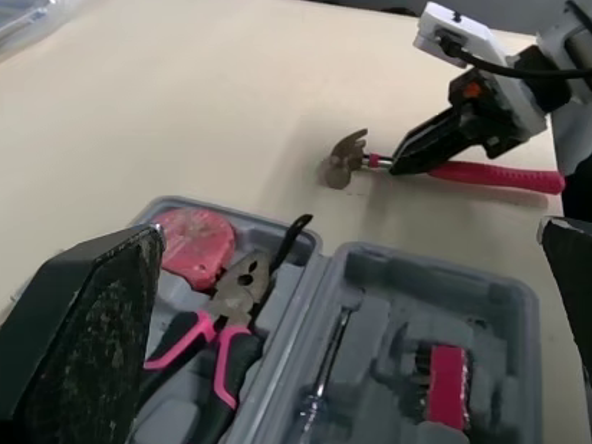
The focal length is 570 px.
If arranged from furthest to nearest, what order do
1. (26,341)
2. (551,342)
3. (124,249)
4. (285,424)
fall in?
(551,342)
(285,424)
(124,249)
(26,341)

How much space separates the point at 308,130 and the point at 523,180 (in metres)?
0.182

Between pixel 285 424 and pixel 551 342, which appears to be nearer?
pixel 285 424

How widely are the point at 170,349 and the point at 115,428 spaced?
0.205m

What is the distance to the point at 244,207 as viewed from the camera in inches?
15.71

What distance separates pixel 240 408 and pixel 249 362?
0.083ft

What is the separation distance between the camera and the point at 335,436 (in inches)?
10.34

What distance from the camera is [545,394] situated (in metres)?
0.285

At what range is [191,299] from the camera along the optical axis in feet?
1.023

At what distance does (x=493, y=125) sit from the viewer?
385mm

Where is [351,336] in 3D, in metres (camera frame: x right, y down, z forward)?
(0.030, 0.061, 0.305)

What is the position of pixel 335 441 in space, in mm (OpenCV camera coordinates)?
(18, 99, 260)

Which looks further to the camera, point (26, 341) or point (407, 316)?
point (407, 316)

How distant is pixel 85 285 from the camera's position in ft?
0.231

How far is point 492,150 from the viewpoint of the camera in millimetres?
407

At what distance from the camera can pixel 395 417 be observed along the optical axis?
26.5 centimetres

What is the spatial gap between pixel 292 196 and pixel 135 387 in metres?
0.328

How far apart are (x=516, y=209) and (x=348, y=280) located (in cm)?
15.0

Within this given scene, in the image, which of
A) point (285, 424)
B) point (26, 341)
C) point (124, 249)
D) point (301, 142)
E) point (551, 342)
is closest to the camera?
point (26, 341)

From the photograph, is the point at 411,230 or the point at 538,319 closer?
the point at 538,319

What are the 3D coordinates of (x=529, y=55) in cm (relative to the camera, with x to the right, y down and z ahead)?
(15.4, -11.0, 36.2)

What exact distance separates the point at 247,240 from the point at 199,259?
0.040 m

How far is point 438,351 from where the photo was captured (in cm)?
28.9
